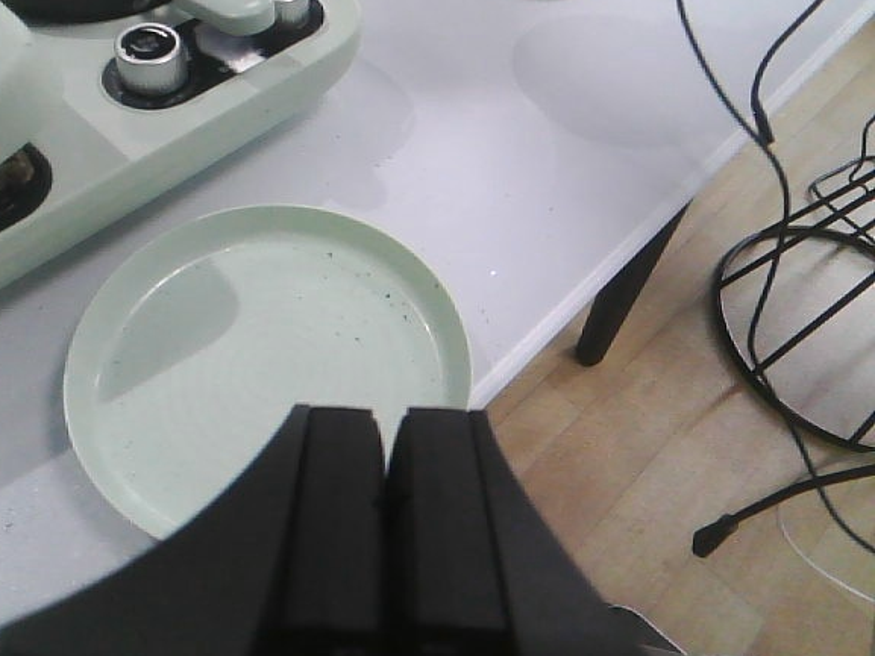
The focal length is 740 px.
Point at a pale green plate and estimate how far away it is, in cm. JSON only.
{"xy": [257, 311], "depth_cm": 37.4}
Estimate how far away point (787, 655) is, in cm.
104.7
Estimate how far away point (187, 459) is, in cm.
32.8
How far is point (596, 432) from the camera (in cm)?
120.4
